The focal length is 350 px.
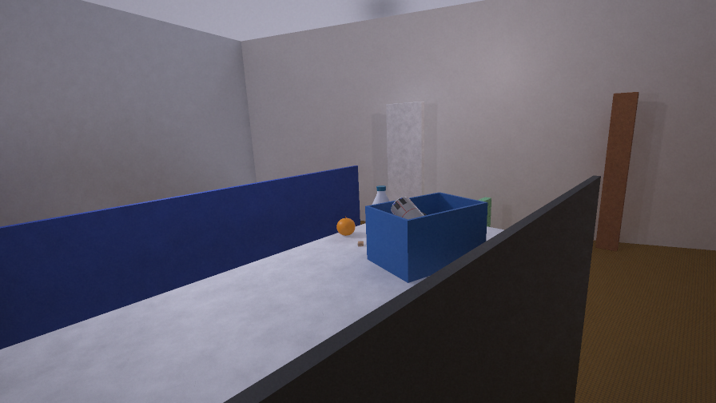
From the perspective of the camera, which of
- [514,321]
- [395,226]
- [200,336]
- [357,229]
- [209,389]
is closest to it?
[209,389]

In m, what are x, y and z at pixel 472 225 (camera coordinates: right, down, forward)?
(0.331, 0.070, 1.010)

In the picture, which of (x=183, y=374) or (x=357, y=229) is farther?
(x=357, y=229)

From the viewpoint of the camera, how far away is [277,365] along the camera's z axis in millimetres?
628

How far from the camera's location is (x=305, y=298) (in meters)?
0.860

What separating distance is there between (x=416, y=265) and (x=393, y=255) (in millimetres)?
70

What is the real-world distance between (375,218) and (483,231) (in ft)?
1.068

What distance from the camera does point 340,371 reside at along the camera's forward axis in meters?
0.319

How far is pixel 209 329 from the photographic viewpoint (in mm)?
749

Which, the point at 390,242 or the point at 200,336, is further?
the point at 390,242

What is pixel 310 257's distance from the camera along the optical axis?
43.94 inches

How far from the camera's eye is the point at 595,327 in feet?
7.308

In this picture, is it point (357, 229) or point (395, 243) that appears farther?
point (357, 229)

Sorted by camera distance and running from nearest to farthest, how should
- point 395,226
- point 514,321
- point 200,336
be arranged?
1. point 514,321
2. point 200,336
3. point 395,226

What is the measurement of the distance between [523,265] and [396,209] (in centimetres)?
42.2

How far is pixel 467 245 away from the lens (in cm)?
101.2

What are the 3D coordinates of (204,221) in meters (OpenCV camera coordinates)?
(-0.552, 0.073, 1.261)

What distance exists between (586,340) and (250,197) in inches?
83.65

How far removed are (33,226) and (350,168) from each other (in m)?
1.189

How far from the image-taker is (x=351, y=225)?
128.9 cm

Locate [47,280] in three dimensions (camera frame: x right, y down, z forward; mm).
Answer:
(-858, 218, 967)

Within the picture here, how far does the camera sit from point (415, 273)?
926 mm

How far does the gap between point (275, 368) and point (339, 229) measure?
70.4 centimetres
